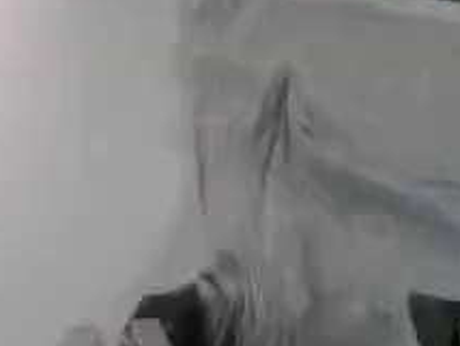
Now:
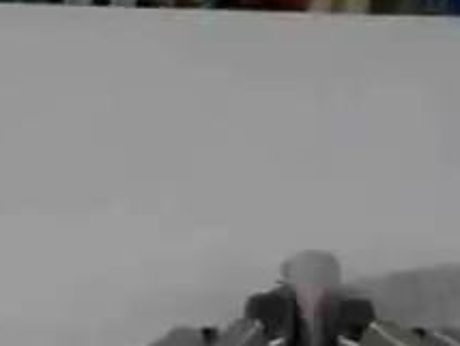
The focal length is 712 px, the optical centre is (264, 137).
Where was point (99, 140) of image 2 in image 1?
[140, 35]
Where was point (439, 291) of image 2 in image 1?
[345, 152]
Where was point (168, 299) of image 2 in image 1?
[143, 118]
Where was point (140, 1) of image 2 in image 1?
hidden
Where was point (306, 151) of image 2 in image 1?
[293, 64]
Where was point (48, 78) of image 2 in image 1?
out of view
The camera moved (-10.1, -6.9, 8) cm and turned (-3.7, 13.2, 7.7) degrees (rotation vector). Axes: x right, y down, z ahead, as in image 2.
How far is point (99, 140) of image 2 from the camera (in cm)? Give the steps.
Match in image 1: (140, 35)
Lens distortion: small
With the camera's turn undone = (140, 35) rotated by (3.7, -13.2, -7.7) degrees = (-59, 9)
Parallax in x = -59 - 99 = -158 px
Pixels from centre = -59 - 264 = -323 px
Depth = (focal length · move right - pixels from centre · move ahead) / parallax = (712 · (-10.1) - (-323) · 8) / (-158) = (-7191.2 - (-2584)) / (-158) = -4607.2 / (-158) = 29.2 cm
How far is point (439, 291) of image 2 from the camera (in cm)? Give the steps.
Match in image 1: (345, 152)
Lens distortion: small
With the camera's turn undone = (345, 152) rotated by (3.7, -13.2, -7.7) degrees = (179, 106)
Parallax in x = 179 - 439 = -260 px
Pixels from centre = 179 - 264 = -85 px
Depth = (focal length · move right - pixels from centre · move ahead) / parallax = (712 · (-10.1) - (-85) · 8) / (-260) = (-7191.2 - (-680)) / (-260) = -6511.2 / (-260) = 25.0 cm
